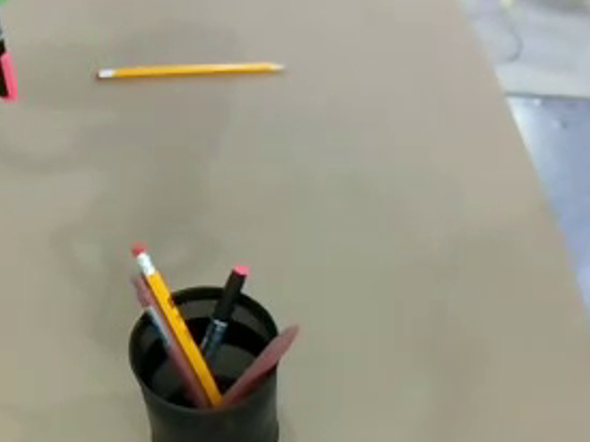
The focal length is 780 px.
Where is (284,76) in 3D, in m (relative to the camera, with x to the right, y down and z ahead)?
(-0.008, -0.141, 0.751)

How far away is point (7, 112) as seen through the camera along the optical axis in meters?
0.71

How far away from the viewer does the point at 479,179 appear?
2.159 feet

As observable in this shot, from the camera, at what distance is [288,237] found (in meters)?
0.61

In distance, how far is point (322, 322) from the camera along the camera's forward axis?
0.55 meters

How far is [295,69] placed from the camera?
757 millimetres

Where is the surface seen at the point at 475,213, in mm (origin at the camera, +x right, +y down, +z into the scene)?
(148, -9, 631)

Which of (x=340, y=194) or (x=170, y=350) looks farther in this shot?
(x=340, y=194)

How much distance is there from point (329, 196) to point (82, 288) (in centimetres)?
21.2

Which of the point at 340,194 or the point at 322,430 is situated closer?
the point at 322,430

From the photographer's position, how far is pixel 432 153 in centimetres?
67.9

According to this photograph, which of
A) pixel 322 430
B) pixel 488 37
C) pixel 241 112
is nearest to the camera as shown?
pixel 322 430

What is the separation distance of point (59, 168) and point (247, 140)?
16.6 cm

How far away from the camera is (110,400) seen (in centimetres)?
50.1

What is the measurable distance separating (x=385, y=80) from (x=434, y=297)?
0.26 m

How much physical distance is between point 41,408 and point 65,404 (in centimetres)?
1.7

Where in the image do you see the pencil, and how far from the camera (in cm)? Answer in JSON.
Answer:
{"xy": [189, 71], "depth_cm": 74.9}

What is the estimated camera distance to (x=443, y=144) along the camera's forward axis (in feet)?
2.25
